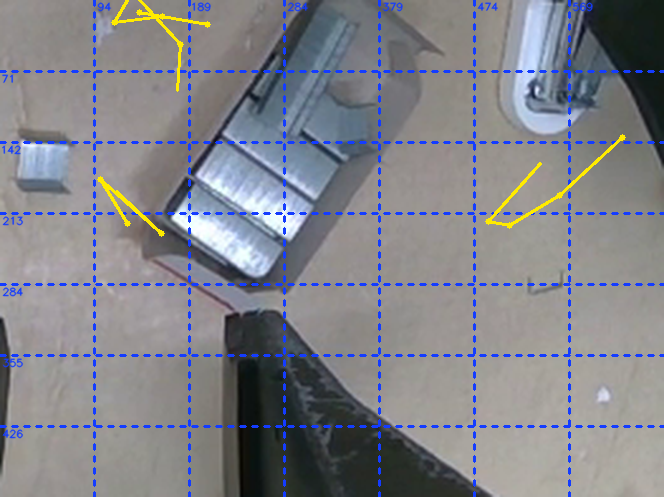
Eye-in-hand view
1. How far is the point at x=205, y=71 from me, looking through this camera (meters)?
0.276 m.
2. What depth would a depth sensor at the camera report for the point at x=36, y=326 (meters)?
0.273 m.
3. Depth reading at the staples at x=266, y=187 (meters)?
0.285 m.
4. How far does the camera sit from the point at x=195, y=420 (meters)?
0.303 m.
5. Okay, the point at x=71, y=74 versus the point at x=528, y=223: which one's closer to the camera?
The point at x=71, y=74.
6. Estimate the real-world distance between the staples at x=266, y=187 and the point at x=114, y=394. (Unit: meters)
0.068 m.
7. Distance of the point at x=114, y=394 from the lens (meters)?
0.289 m.
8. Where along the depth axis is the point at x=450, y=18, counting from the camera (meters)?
0.307 m.
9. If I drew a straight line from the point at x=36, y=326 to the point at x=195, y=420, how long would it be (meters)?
0.055 m.
